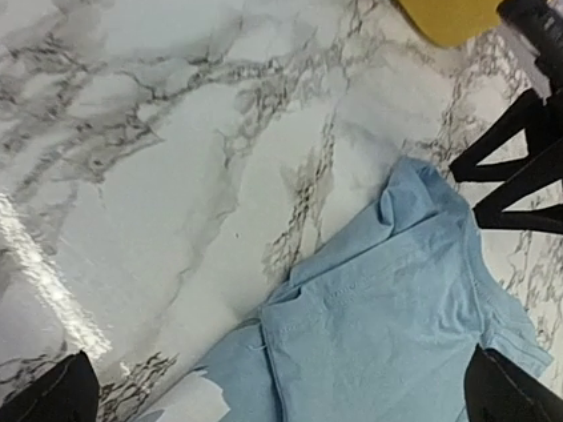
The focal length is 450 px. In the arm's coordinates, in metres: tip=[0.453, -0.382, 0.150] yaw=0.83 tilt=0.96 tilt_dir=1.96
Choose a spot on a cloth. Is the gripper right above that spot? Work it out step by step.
Cloth: pixel (346, 368)
Going straight down, the gripper lands at: (139, 353)
Gap right in the image: about 0.116 m
Gap up in the image: about -0.009 m
Image right, in the arm's axes = (cos(yaw), sin(yaw)) = (cos(0.83), sin(0.83)) = (0.675, 0.738)
Image up, in the arm's axes = (-sin(yaw), cos(yaw)) = (-0.738, 0.675)
Move = gap right * image right + gap up * image up = 0.116 * (0.675, 0.738) + (-0.009) * (-0.738, 0.675) = (0.085, 0.080) m
New position = tip + move = (0.453, -0.382) + (0.085, 0.080) = (0.538, -0.302) m
Distance to move = sqrt(0.085^2 + 0.080^2) = 0.117 m
Lined up (within 0.02 m)? 0.117 >= 0.02, so no
